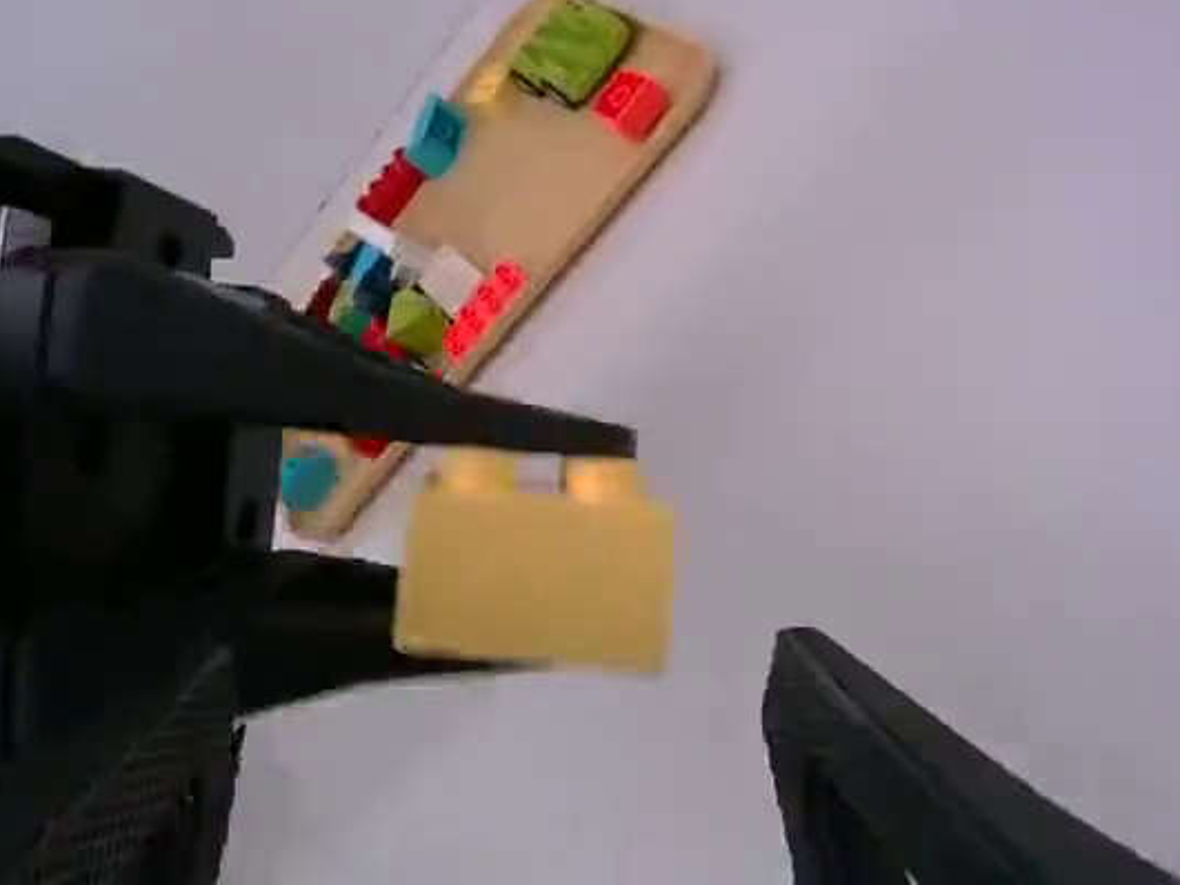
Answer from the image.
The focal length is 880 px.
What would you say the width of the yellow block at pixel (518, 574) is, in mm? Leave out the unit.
20
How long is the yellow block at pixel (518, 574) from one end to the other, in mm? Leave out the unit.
32
